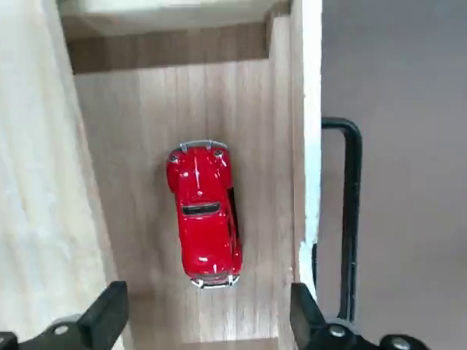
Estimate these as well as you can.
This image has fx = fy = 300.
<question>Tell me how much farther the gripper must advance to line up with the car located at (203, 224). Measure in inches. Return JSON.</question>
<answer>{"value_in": 2.1}</answer>
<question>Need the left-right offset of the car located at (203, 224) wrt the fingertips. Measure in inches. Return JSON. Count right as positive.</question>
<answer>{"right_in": -0.3}</answer>
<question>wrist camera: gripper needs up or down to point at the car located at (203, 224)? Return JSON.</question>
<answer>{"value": "up"}</answer>
